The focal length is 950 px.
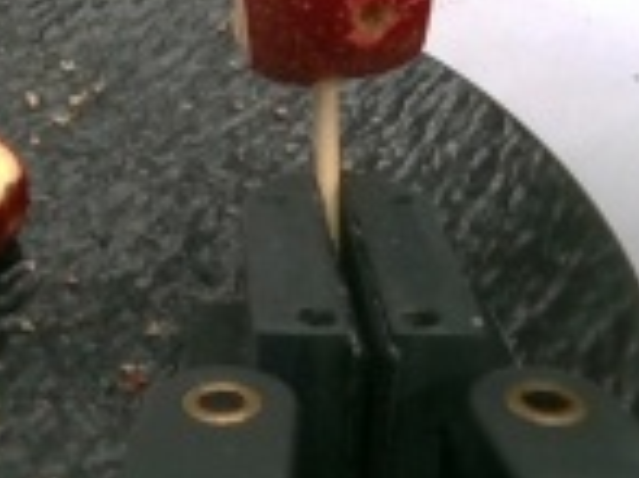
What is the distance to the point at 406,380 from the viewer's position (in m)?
0.077

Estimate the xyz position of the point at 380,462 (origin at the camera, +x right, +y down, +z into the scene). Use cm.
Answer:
(0.5, 1.9, 8.0)

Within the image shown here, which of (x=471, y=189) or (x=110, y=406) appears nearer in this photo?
(x=110, y=406)

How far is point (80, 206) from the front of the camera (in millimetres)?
207

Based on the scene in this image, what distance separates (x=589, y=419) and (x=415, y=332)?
1.5 cm

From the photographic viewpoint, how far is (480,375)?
77mm

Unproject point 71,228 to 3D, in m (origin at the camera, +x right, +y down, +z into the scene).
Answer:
(-0.054, -0.002, 0.202)

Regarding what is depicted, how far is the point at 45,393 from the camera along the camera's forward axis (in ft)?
0.567

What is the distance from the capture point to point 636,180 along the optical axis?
27.9 centimetres

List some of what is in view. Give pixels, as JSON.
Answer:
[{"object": "thin wooden skewer", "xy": [319, 145]}]

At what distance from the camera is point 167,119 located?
23.3cm

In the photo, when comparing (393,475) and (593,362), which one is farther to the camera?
(593,362)

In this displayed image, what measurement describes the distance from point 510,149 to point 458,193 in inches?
0.76

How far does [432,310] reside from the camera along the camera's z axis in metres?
0.081

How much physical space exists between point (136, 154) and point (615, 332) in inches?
4.48

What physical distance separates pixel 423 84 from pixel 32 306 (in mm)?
120

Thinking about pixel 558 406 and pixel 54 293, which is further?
pixel 54 293

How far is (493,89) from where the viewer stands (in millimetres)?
295
